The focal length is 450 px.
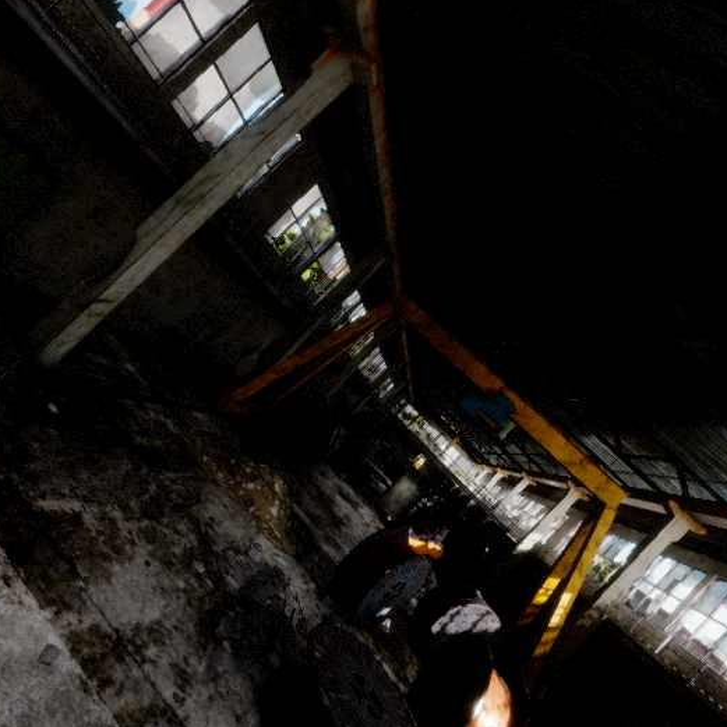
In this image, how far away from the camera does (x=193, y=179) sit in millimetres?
7679

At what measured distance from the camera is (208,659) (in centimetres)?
540

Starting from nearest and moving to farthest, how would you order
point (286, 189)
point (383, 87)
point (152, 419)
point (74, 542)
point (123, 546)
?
point (74, 542) → point (123, 546) → point (383, 87) → point (152, 419) → point (286, 189)

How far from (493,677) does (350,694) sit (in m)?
3.10

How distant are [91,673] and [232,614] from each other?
2531 millimetres

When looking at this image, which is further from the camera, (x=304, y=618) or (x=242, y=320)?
(x=242, y=320)

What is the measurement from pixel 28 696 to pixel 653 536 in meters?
14.8

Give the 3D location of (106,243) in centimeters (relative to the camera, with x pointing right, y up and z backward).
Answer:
(-607, 284, -1055)

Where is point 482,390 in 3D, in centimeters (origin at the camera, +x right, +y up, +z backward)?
(375, -83, -1413)

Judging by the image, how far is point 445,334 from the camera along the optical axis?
14747 millimetres

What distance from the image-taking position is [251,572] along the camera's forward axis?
25.6 feet

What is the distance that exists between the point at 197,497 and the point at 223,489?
1.25 meters

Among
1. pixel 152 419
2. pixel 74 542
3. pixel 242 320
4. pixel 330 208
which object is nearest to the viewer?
pixel 74 542

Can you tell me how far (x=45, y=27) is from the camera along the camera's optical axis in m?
4.95

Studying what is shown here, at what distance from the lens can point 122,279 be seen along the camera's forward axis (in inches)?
298

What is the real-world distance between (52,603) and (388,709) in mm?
4340

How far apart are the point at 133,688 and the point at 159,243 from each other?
20.5ft

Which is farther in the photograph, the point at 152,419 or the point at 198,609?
the point at 152,419

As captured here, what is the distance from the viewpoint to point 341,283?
15549mm

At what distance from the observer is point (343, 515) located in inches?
642

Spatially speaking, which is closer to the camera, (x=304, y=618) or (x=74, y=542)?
(x=74, y=542)

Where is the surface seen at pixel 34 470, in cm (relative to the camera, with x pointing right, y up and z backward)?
(-412, -134, -557)

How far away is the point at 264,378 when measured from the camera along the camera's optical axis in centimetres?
1389
